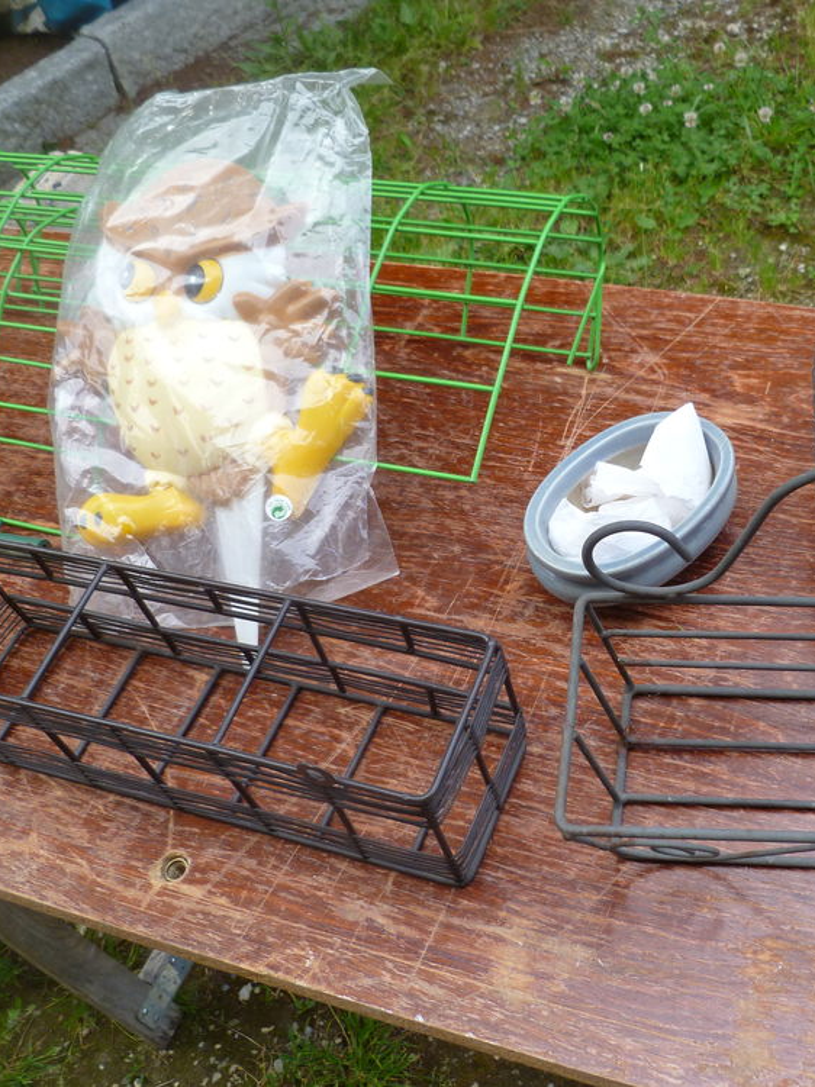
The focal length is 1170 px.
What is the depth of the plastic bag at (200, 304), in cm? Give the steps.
Edges: (221, 87), (235, 587)
Physical span ≈ 33.2 cm
Span in pixels = √((235 − 221)² + (587 − 87)²) = 500 px
Depth = focal length × physical span / span in pixels = 1170 × 33.2 / 500 = 77.7 cm
